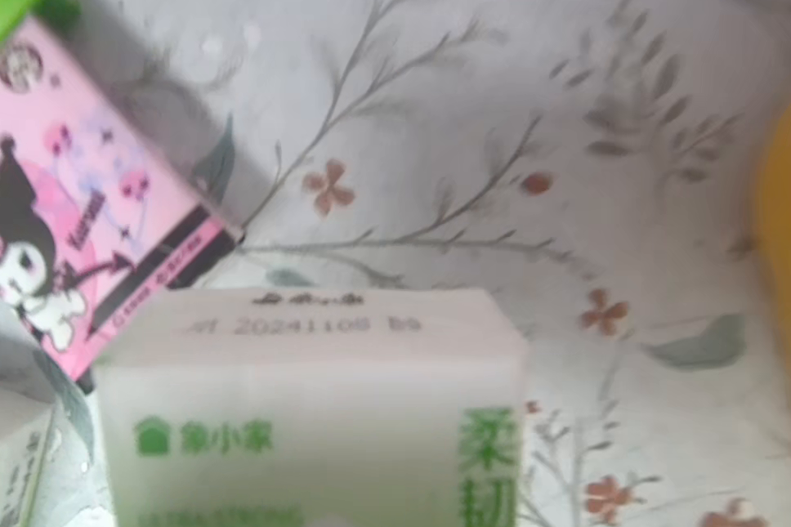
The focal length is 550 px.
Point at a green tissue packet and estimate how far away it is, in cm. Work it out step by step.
Position in the image: (308, 475)
Edges: (113, 511), (516, 511)
Size in pixels = 516 - 113 = 403 px
Physical size: about 4.8 cm
Distance = focal length * physical size / size in pixels = 550 * 4.8 / 403 = 6.6 cm
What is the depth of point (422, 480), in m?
0.06
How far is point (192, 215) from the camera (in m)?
0.14
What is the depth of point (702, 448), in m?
0.15
